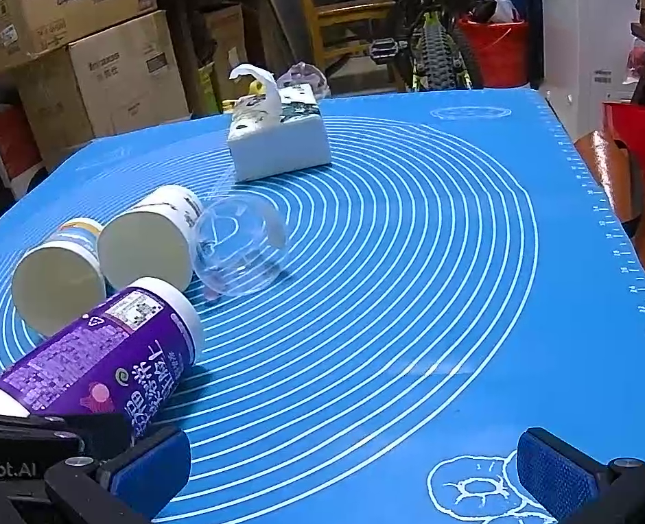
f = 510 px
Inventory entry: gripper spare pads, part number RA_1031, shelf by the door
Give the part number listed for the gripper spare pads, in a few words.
RA_1031
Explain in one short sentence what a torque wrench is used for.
A torque wrench is used to tighten bolts or nuts to a set torque.
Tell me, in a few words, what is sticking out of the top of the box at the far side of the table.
A white tissue
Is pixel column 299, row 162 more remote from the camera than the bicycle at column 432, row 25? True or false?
False.
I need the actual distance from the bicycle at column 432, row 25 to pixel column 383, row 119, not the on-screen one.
About 47.3cm.
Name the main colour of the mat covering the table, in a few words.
Bright blue
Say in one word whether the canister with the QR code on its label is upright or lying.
Lying
